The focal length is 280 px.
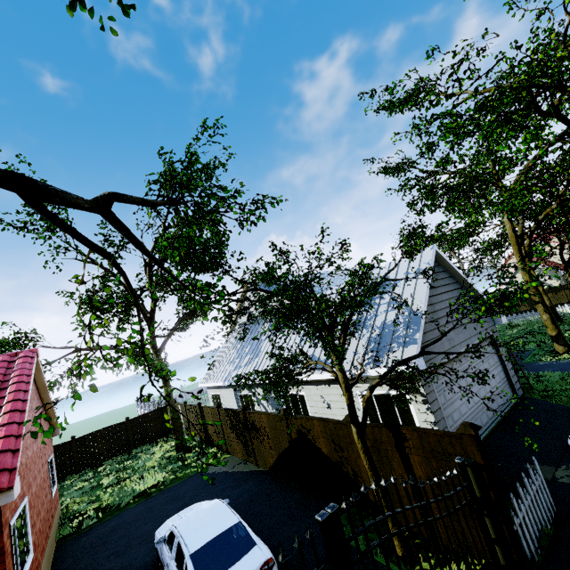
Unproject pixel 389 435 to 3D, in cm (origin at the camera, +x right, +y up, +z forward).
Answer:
(244, -352, 665)

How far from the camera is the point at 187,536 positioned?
619 centimetres

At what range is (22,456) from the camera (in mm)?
7695

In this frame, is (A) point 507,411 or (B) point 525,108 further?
(A) point 507,411

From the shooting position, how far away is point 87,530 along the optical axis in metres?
10.9

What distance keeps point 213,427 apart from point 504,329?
90.2 ft

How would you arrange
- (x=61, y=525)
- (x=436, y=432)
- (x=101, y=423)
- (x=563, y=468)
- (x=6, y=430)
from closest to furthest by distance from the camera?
(x=436, y=432) → (x=6, y=430) → (x=563, y=468) → (x=61, y=525) → (x=101, y=423)

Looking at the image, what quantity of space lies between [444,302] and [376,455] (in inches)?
222

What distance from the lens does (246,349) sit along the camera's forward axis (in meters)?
18.5

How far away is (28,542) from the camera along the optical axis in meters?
7.12

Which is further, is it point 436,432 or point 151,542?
point 151,542

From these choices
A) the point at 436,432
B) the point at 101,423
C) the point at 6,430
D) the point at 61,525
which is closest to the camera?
the point at 436,432

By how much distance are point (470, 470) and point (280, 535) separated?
539 centimetres

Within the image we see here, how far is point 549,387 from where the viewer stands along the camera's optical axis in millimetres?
11867

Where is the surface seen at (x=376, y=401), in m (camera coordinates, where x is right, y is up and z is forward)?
(2.95, -3.76, 9.21)

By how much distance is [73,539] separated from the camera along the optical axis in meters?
10.5

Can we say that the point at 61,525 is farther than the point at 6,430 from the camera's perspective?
Yes

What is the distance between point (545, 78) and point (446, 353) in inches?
354

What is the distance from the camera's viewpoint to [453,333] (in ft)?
31.3

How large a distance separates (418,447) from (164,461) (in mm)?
15611

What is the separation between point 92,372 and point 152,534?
8046 mm

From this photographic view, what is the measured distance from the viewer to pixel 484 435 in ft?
28.7

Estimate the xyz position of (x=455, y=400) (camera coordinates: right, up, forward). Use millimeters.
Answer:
(5180, -3503, 8656)
